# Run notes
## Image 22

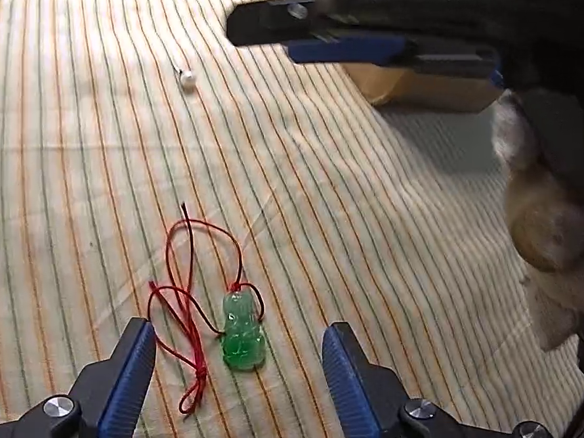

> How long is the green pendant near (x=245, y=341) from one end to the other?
33 mm.
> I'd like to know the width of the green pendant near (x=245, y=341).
16 mm.
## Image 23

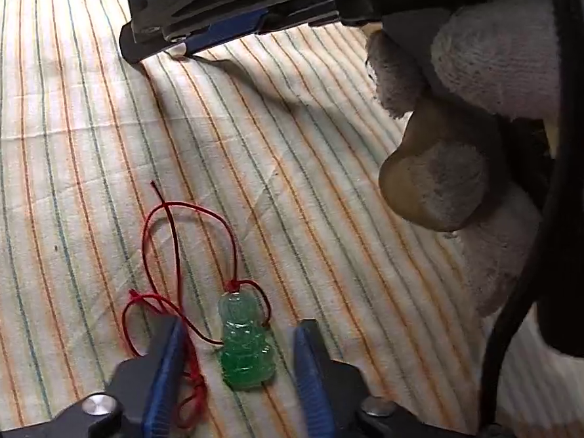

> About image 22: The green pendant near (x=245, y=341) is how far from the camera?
152 mm.
